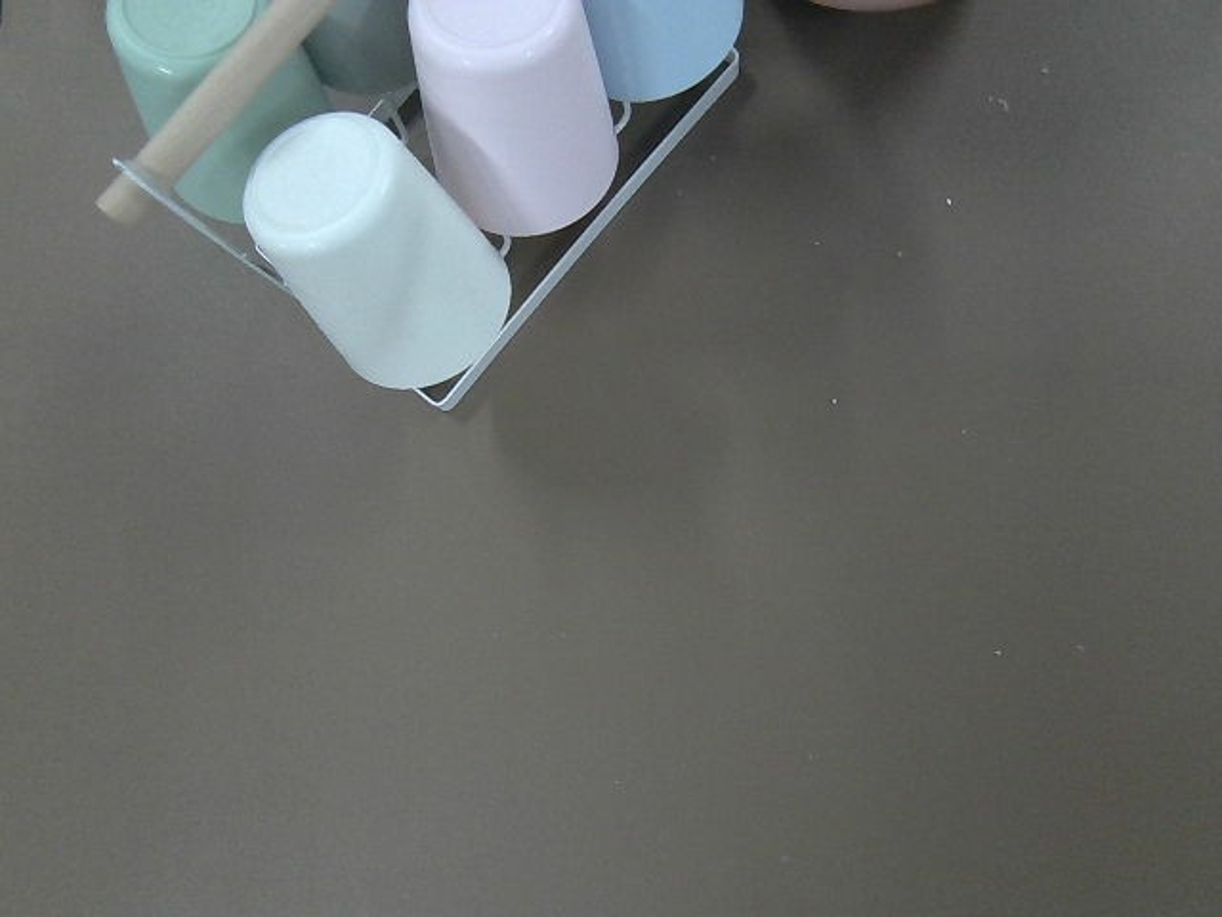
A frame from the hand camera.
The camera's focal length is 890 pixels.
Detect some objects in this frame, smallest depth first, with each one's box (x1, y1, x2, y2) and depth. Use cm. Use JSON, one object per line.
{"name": "white cup", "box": [244, 113, 510, 390], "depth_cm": 29.3}
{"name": "mint green cup", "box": [107, 0, 330, 224], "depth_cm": 29.4}
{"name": "pale pink cup", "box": [409, 0, 619, 237], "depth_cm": 30.7}
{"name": "light blue cup", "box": [584, 0, 745, 101], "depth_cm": 33.3}
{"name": "white wire cup rack", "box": [113, 50, 741, 411], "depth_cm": 43.8}

